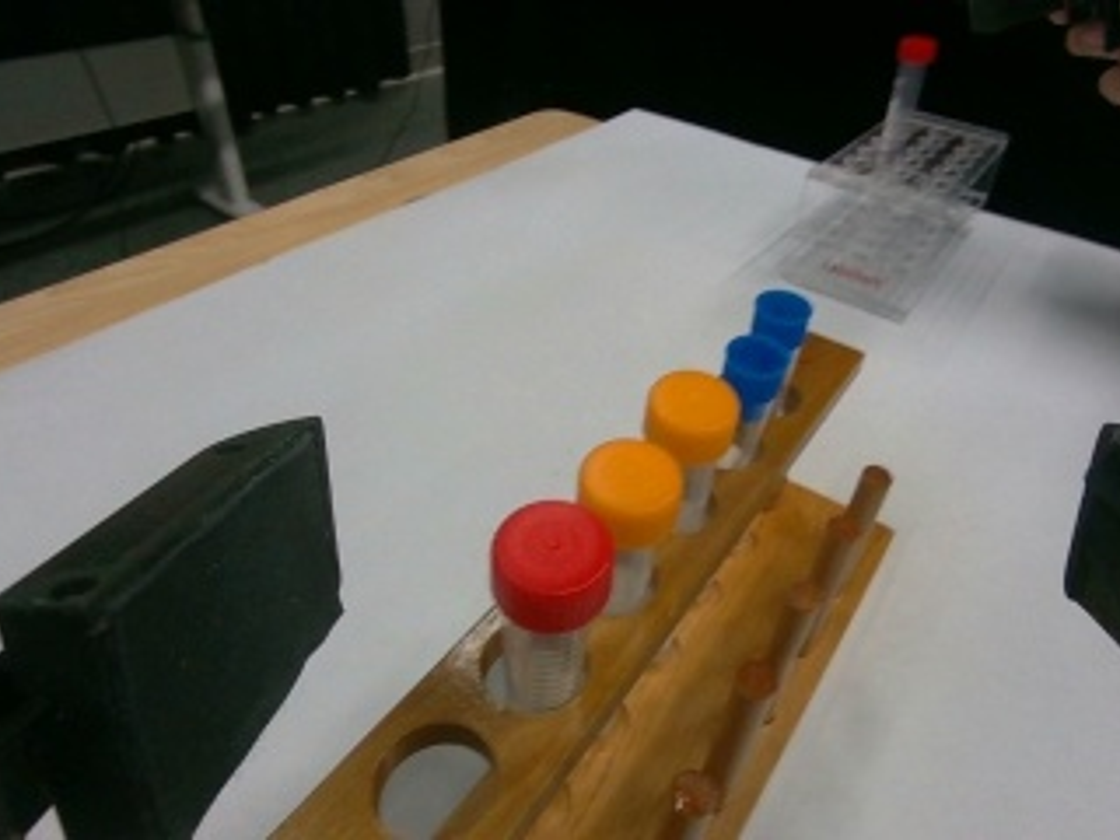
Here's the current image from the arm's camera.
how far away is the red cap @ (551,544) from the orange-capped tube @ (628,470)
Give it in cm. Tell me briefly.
roughly 2.8 centimetres

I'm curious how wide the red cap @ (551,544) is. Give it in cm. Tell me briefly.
Probably around 1.9 centimetres.

